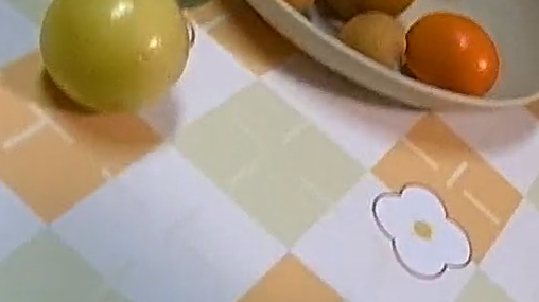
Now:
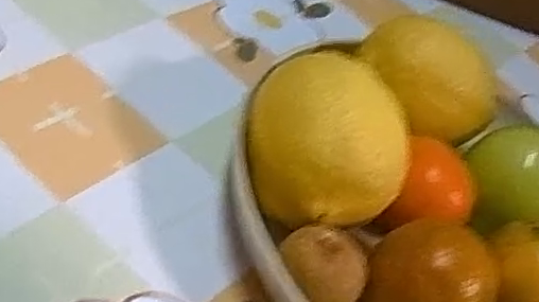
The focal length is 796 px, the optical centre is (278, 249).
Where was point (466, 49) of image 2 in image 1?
out of view
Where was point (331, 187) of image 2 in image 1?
out of view
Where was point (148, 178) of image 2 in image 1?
out of view
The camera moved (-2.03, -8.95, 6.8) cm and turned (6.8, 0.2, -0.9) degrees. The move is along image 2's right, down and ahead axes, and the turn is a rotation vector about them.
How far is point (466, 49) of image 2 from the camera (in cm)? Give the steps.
Same point in image 1: out of view, so can't triangulate
Depth ≈ 31.0 cm
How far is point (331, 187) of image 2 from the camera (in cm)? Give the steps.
Same point in image 1: out of view, so can't triangulate
Depth ≈ 25.0 cm
